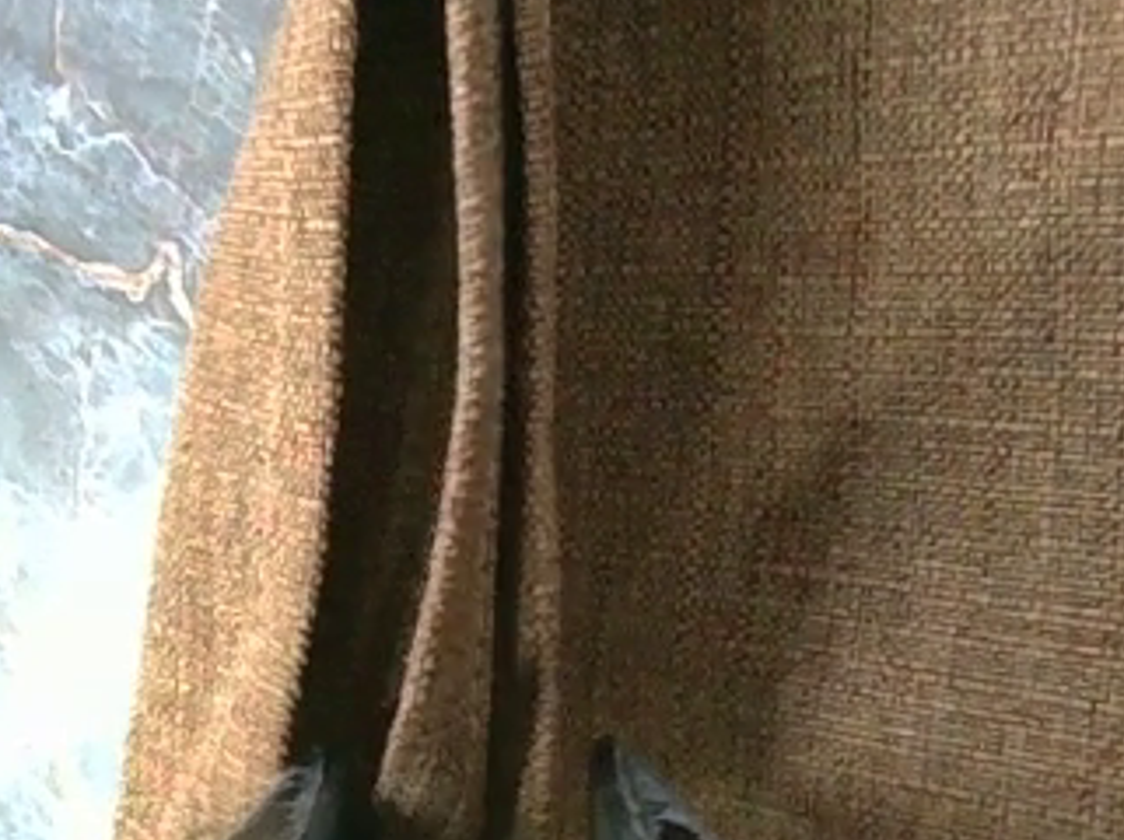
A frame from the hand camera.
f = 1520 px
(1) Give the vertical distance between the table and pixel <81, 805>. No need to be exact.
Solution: It's 0 millimetres up.
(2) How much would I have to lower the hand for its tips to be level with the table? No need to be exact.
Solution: The drop is 24 millimetres.
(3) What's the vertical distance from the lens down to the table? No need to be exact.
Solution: It's 141 millimetres up.
